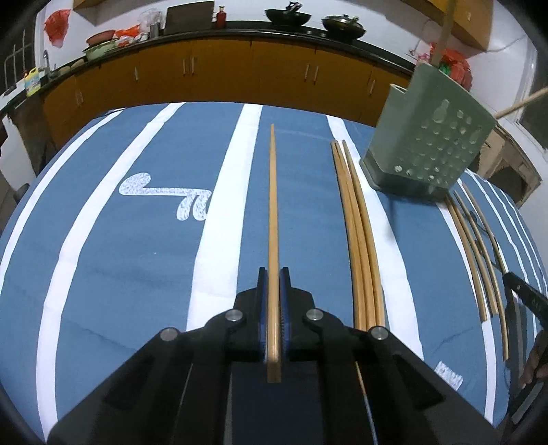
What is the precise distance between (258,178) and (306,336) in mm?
150

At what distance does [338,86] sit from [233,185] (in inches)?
52.00

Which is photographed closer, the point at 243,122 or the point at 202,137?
the point at 202,137

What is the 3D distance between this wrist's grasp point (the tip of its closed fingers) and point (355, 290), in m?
0.057

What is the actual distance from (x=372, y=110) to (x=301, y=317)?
1549mm

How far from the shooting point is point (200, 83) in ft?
3.546

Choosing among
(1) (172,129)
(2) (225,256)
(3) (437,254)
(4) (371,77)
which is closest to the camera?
(2) (225,256)

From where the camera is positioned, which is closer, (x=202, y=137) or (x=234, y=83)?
(x=202, y=137)

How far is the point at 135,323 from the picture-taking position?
0.098 metres

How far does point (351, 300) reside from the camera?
0.423 ft

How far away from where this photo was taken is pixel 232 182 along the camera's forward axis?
7.22 inches

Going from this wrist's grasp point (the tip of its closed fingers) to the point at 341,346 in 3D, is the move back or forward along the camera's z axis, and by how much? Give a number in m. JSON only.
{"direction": "back", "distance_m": 0.072}

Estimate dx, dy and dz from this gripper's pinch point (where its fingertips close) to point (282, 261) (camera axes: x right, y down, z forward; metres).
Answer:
(0.006, -0.009, 0.011)

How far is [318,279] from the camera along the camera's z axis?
0.447 ft

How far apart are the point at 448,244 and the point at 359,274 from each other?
5.45 inches

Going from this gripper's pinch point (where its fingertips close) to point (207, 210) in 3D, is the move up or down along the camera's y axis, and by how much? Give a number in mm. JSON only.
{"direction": "up", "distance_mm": 45}

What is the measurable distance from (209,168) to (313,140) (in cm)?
13.7

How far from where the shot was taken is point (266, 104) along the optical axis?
4.036 feet

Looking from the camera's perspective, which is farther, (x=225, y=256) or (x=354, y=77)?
(x=354, y=77)

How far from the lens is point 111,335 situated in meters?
0.088

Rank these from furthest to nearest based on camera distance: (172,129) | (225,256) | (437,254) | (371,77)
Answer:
(371,77) > (172,129) > (437,254) > (225,256)

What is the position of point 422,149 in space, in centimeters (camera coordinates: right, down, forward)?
(14.8, -7.4, 16.2)

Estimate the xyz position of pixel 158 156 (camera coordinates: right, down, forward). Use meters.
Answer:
(-0.125, -0.072, 0.197)

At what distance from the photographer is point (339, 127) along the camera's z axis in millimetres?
291

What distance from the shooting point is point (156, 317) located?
0.342ft

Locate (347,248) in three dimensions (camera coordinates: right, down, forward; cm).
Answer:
(5.7, 1.9, 15.6)
